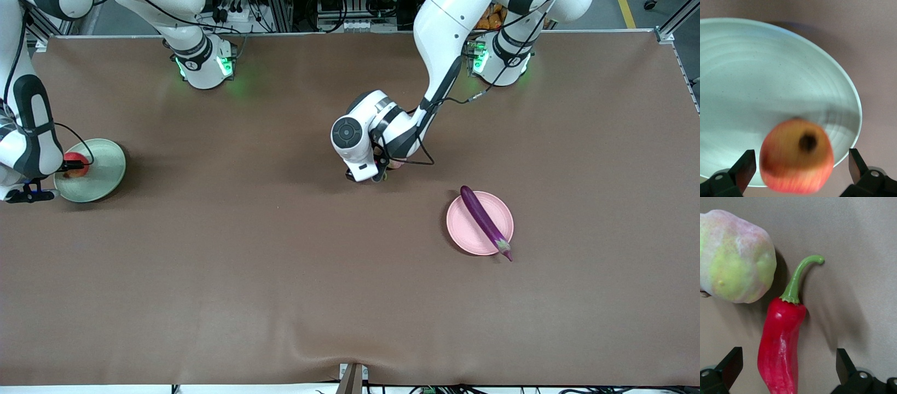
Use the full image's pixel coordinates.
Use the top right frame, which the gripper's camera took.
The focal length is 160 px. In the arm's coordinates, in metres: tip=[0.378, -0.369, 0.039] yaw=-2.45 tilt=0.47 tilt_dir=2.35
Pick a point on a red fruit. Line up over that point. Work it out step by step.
Red fruit: pixel (797, 156)
Going straight down, the gripper lands at: (802, 156)
Error right in the picture ≈ -0.004 m
Error up in the picture ≈ 0.017 m
Picture right, in the arm's axes = (cos(yaw), sin(yaw)) = (cos(-2.45), sin(-2.45)) = (-0.770, -0.638)
Picture up, in the arm's axes = (-sin(yaw), cos(yaw)) = (0.638, -0.770)
Move = error right * picture right + error up * picture up = -0.004 * (-0.770, -0.638) + 0.017 * (0.638, -0.770) = (0.014, -0.011) m
Target = tip + move = (0.378, -0.369) + (0.014, -0.011) = (0.392, -0.380) m
Distance to move = sqrt(0.014^2 + (-0.011)^2) = 0.018 m
Lined up to begin with (within 0.02 m)? 0.018 < 0.02, so yes
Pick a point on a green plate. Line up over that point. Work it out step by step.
Green plate: pixel (734, 90)
Going straight down, the gripper lands at: (802, 156)
Error right in the picture ≈ -0.065 m
Error up in the picture ≈ 0.061 m
Picture right, in the arm's axes = (cos(yaw), sin(yaw)) = (cos(-2.45), sin(-2.45)) = (-0.770, -0.638)
Picture up, in the arm's axes = (-sin(yaw), cos(yaw)) = (0.638, -0.770)
Move = error right * picture right + error up * picture up = -0.065 * (-0.770, -0.638) + 0.061 * (0.638, -0.770) = (0.089, -0.005) m
Target = tip + move = (0.378, -0.369) + (0.089, -0.005) = (0.467, -0.374) m
Distance to move = sqrt(0.089^2 + (-0.005)^2) = 0.089 m
Lined up to begin with (within 0.02 m)? 0.089 >= 0.02, so no
